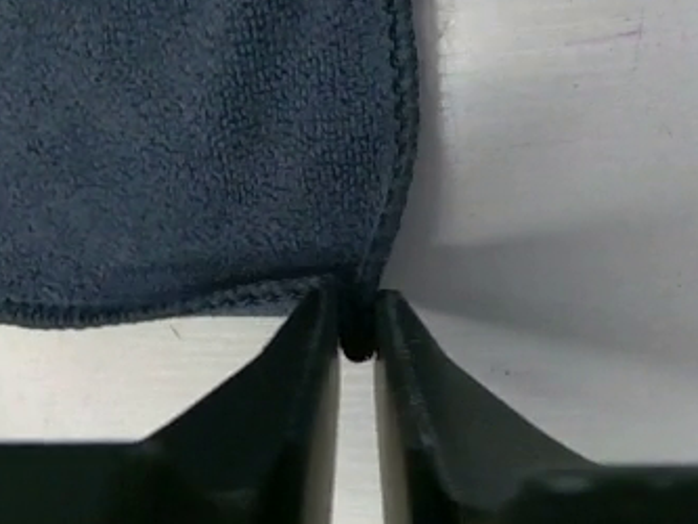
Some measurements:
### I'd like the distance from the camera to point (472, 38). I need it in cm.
13

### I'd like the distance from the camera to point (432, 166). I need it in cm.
14

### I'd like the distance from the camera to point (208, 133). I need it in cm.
15

